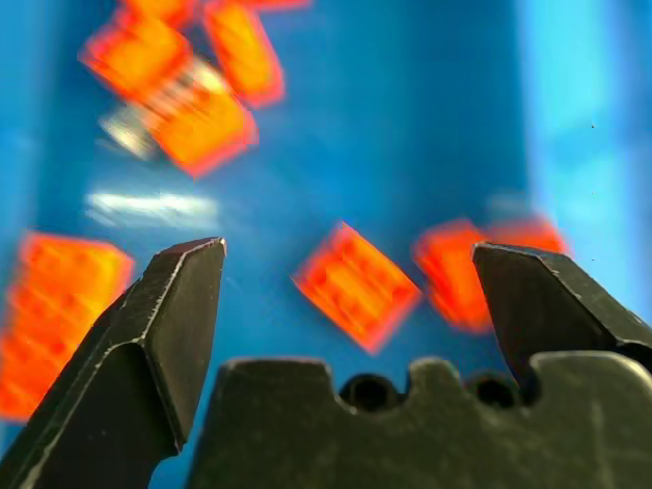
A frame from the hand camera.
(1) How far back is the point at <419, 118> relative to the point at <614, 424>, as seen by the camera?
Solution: 12.9 centimeters farther.
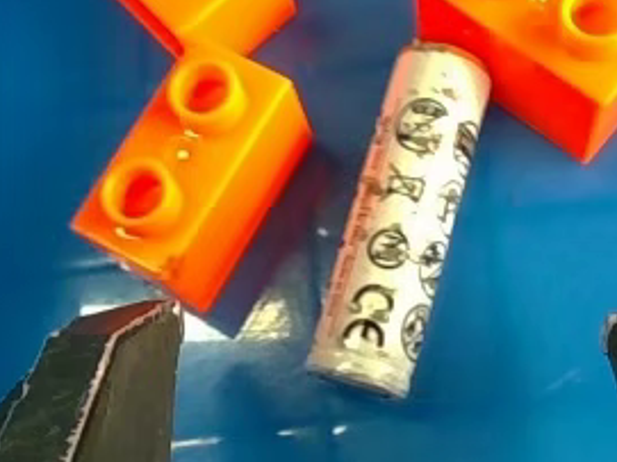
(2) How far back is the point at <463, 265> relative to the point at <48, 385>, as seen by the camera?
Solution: 6.5 centimeters farther.
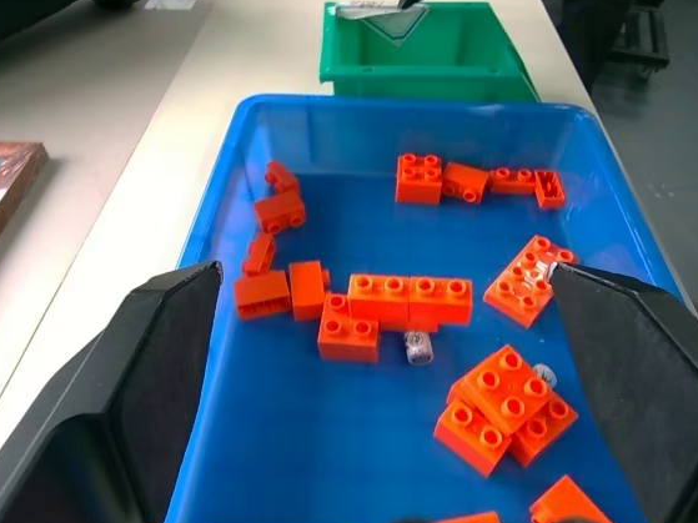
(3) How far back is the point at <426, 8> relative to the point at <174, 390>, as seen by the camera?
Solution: 30.8 centimeters farther.
